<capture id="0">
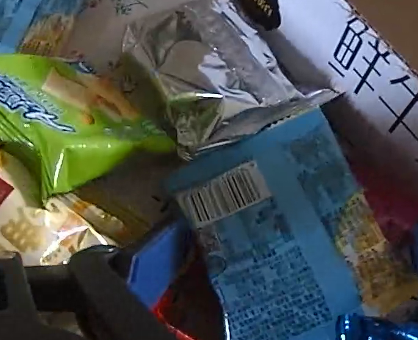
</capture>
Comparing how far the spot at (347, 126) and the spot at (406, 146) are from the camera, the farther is the spot at (347, 126).
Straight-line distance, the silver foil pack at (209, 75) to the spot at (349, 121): 67 mm.
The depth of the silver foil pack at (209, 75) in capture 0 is 179 mm.
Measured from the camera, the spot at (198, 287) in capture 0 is 165 mm away.
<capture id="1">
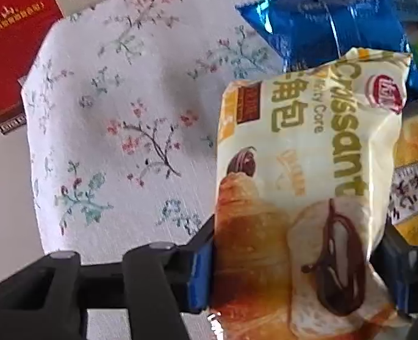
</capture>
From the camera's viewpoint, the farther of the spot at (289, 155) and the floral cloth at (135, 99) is the floral cloth at (135, 99).
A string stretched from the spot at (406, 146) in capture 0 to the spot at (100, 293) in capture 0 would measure 136 mm.
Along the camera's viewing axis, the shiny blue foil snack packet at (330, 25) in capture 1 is 192 mm out.
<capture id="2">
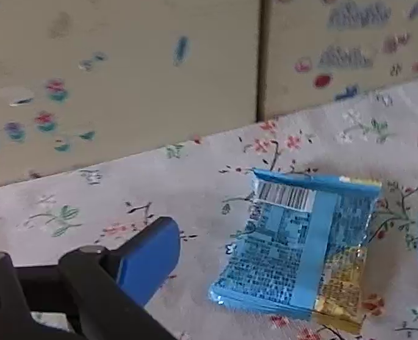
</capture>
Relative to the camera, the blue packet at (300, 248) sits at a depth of 202 mm.
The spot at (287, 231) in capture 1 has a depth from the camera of 116 mm.
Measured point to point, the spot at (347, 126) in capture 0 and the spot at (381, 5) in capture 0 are 100 mm apart.
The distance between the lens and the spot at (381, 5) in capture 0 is 247 mm.
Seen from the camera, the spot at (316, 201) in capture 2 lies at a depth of 219 mm.
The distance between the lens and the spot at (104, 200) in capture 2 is 249 mm.
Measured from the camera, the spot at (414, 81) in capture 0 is 149 mm away.
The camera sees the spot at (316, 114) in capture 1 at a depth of 121 mm.
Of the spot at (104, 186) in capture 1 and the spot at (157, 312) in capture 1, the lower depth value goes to the spot at (157, 312) in capture 1.
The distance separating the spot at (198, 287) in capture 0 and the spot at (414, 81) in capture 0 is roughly 109 mm.
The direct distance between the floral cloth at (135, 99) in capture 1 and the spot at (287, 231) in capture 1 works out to 165 mm.
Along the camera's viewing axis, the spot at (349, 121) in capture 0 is 196 mm out.
